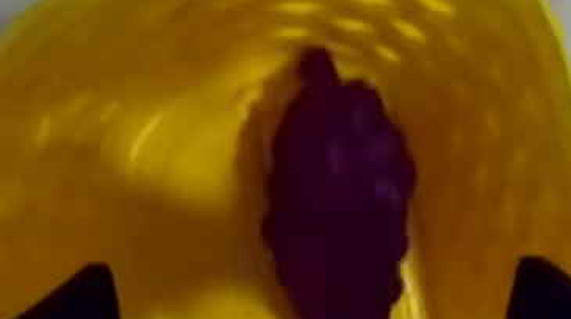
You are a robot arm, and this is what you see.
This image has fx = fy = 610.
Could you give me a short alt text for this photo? A blurry close-up of a dark purple, bumpy object like a bunch of grapes inside a shiny yellow container.
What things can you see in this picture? yellow container, dark purple grape-like bunch, two dark gripper fingertips
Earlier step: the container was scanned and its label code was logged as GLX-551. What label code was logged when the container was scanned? The label code logged for the container was GLX-551.
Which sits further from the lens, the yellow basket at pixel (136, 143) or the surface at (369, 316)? the yellow basket at pixel (136, 143)
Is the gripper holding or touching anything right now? No, the gripper's dark fingertips are spread apart at the lower corners and don't appear to be holding anything.
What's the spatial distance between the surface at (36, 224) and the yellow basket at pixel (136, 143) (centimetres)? 7.9cm
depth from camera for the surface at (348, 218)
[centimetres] 22.6cm
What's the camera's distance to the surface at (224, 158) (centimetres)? 27.5cm
